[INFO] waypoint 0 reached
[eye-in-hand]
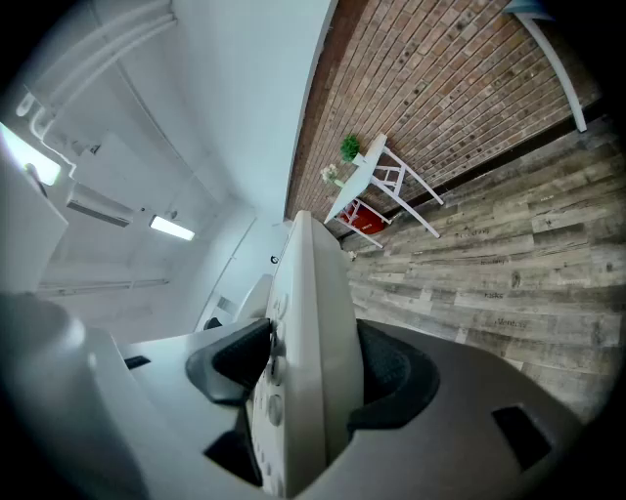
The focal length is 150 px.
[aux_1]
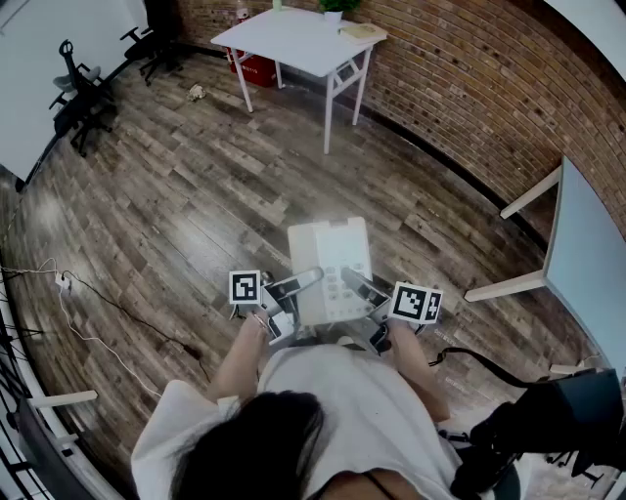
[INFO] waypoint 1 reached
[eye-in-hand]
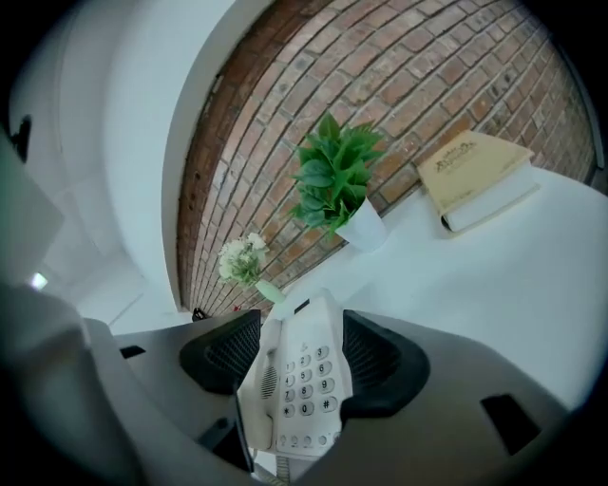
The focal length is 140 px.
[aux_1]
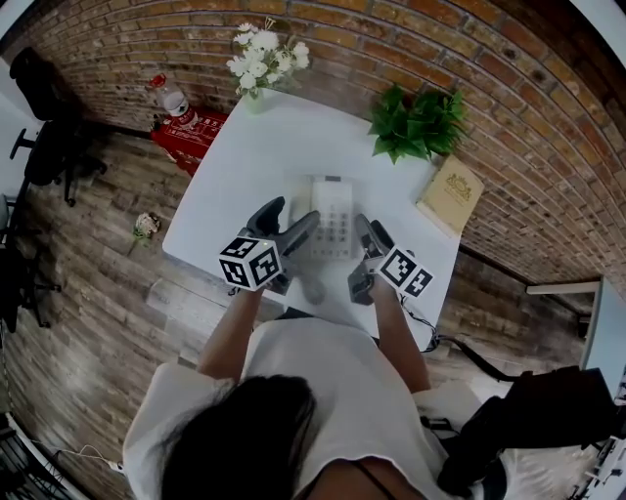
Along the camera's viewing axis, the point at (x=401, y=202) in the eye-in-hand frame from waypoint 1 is 0.3 metres out.
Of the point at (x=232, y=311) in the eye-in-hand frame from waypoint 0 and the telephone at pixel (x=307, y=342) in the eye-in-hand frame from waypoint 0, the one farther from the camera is the point at (x=232, y=311) in the eye-in-hand frame from waypoint 0.
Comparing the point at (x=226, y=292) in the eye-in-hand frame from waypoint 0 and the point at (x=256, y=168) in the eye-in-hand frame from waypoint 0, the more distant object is the point at (x=226, y=292) in the eye-in-hand frame from waypoint 0.
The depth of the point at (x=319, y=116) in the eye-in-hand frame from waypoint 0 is 1.0 metres.
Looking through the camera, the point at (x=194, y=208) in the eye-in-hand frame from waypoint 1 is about 0.6 metres away.
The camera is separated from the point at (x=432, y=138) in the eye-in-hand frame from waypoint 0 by 0.7 metres.
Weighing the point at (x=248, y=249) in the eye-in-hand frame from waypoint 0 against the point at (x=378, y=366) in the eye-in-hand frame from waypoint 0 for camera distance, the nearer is the point at (x=378, y=366) in the eye-in-hand frame from waypoint 0.
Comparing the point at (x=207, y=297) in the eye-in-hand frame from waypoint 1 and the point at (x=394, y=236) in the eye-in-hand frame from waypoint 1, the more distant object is the point at (x=207, y=297) in the eye-in-hand frame from waypoint 1.
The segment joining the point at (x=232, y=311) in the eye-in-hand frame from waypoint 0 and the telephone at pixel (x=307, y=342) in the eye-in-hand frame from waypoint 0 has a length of 4.2 metres.
